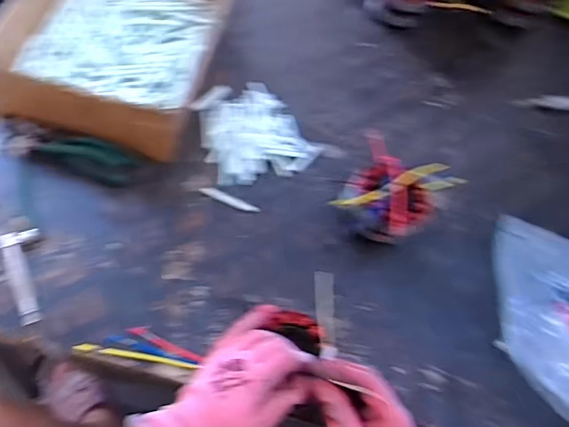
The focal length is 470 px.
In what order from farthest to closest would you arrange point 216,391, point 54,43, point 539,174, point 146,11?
point 539,174 > point 146,11 > point 54,43 > point 216,391

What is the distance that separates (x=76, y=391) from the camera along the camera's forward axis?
0.686 metres

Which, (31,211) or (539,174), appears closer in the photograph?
(31,211)

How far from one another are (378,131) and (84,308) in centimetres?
48.5

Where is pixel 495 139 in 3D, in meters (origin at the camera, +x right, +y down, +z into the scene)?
(0.295, -0.105, 0.776)

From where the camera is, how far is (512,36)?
0.988 meters

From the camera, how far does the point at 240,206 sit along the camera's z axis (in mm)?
581

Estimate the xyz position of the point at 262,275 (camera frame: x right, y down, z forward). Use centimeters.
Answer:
(-2.8, 7.1, 54.5)

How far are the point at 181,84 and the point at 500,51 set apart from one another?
2.185 feet

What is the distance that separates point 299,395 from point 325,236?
8.77 inches

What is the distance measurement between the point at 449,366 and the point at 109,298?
0.366 metres

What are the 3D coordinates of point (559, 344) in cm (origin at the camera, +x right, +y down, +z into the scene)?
(28.2, 14.1, 56.5)

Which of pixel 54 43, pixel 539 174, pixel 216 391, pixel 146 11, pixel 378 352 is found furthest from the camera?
pixel 539 174

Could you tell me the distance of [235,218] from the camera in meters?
0.571

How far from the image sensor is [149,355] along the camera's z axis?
446mm

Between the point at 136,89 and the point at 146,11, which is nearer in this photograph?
the point at 136,89

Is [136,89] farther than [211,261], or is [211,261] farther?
[136,89]

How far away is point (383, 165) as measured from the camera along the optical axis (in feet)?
1.992

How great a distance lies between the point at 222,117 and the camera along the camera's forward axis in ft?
2.121

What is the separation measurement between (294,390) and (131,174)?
1.046 ft

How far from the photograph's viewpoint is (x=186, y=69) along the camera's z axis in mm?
649

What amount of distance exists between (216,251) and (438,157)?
379mm

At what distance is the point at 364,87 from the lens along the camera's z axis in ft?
2.513
